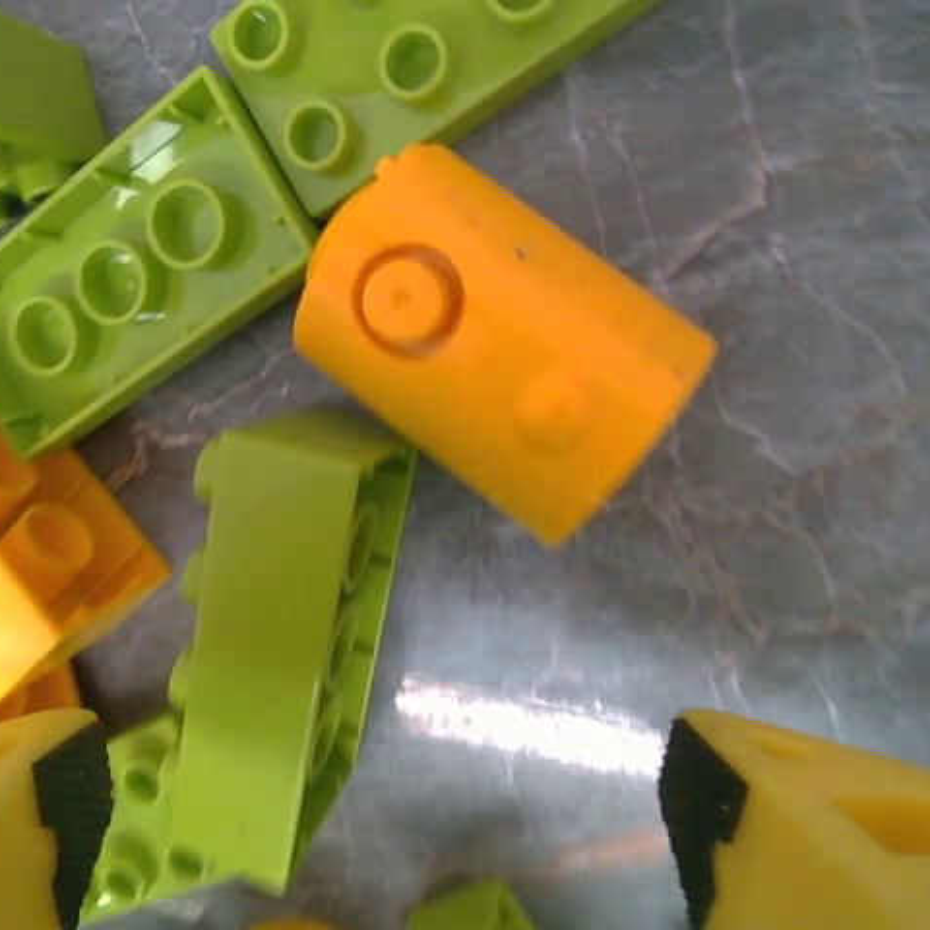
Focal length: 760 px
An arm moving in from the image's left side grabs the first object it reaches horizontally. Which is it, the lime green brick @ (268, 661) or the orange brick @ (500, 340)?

The lime green brick.

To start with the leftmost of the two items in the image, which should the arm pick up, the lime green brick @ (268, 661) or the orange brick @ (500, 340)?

The lime green brick.

